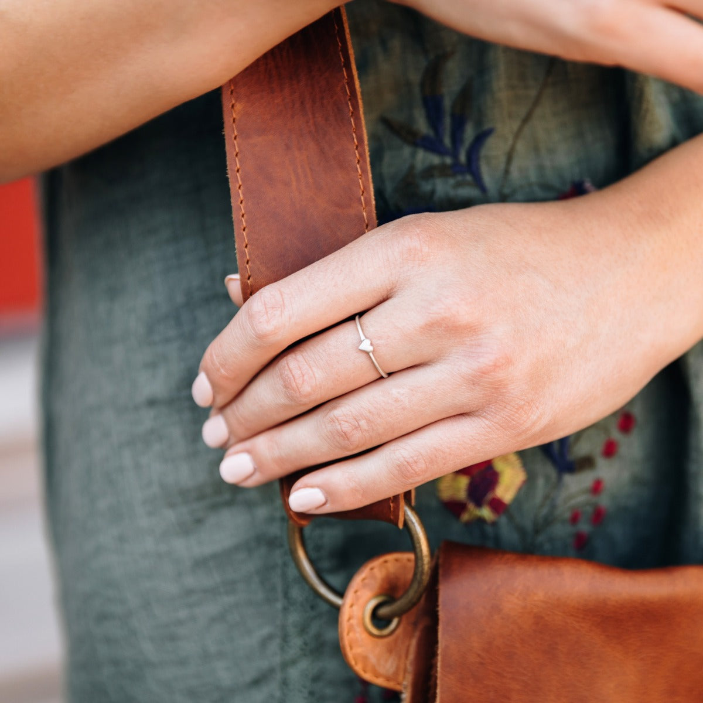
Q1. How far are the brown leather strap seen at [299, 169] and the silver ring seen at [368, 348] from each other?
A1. 5.5 centimetres

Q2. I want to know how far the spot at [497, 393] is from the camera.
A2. 27.9 centimetres

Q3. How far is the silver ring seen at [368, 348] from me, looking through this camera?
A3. 27.6 centimetres

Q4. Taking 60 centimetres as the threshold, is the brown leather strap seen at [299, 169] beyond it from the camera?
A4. no

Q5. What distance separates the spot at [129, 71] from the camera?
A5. 27.1 centimetres

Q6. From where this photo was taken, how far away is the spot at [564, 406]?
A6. 29.1 centimetres

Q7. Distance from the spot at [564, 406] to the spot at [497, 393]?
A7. 2.5 centimetres

